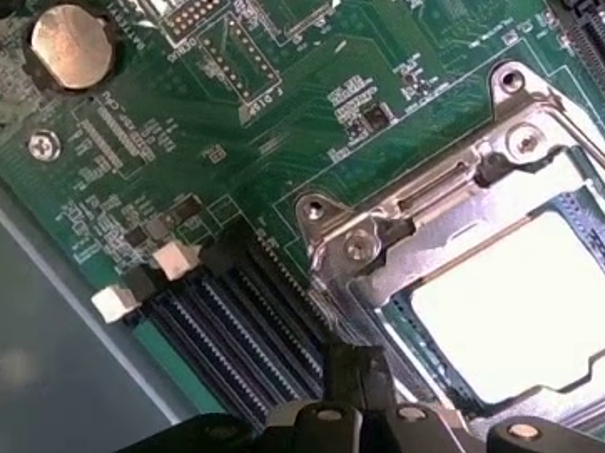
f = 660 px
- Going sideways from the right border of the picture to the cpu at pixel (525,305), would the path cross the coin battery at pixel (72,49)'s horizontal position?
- No.
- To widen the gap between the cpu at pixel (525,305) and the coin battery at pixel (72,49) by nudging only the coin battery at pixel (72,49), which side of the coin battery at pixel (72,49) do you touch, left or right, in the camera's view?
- Right.
